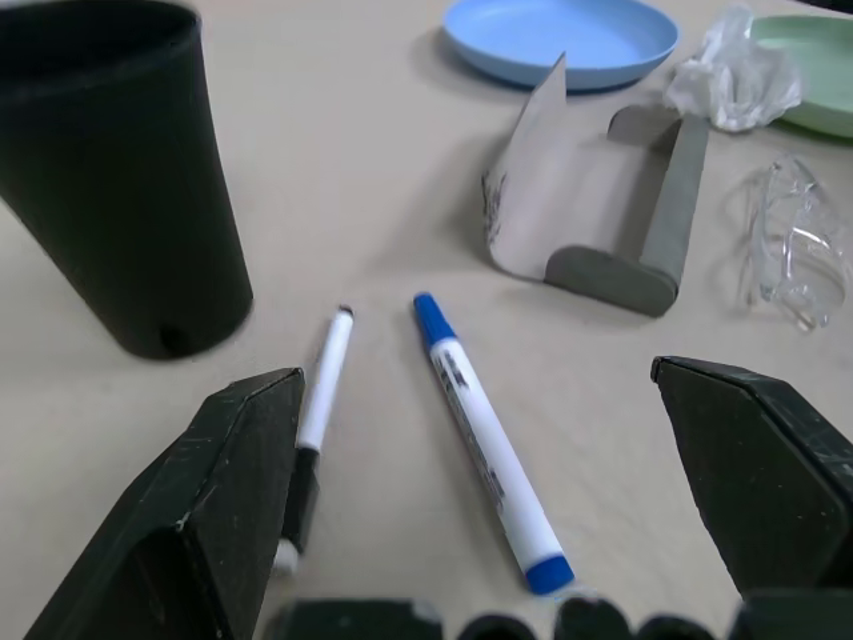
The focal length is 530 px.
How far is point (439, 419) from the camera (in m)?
0.167
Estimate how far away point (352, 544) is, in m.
0.140
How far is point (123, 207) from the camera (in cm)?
13.4
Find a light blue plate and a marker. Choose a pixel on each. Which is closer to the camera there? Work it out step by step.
Light blue plate: pixel (615, 40), depth ≈ 39.4 cm
Marker: pixel (537, 550), depth ≈ 12.9 cm
Comparison: 12.9 < 39.4
Closer: marker
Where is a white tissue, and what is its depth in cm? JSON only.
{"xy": [739, 83], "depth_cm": 31.3}
